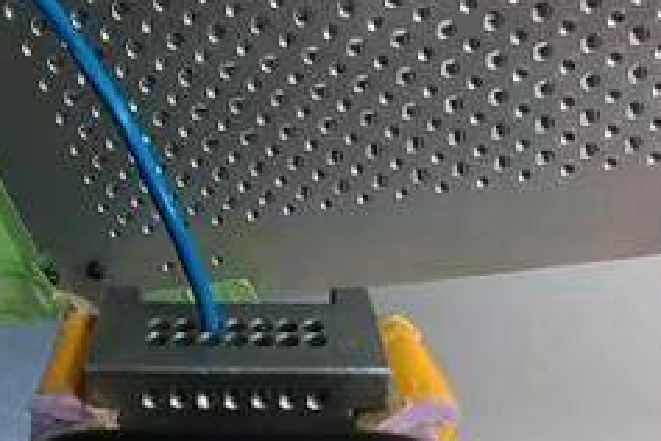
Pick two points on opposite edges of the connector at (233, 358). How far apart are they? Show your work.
Actual size ≈ 4.5 cm
Edges: (85, 357), (389, 361)
Size in the image = √((389 − 85)² + (361 − 357)²) = 304 px
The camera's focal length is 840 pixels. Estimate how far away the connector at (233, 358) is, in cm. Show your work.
Depth = focal length × actual size / size in the image = 840 × 4.5 / 304 = 12.4 cm
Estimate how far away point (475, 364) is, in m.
0.800
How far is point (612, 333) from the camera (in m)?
0.787
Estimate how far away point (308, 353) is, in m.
0.125
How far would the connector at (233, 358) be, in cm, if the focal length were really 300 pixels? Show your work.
Depth = focal length × actual size / size in the image = 300 × 4.5 / 304 = 4.4 cm
